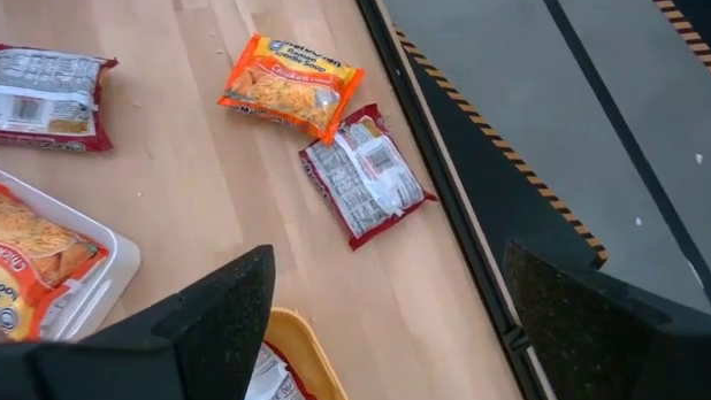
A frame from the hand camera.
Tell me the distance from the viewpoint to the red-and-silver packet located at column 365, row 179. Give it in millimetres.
About 425 millimetres.

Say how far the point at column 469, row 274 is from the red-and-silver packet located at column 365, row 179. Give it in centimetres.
About 17.4 centimetres.

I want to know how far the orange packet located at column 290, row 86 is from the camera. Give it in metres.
About 0.432 metres.

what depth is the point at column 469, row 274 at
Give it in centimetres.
About 45.8 centimetres.

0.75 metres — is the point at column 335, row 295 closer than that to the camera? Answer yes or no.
Yes.

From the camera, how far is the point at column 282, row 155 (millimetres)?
About 460 millimetres.

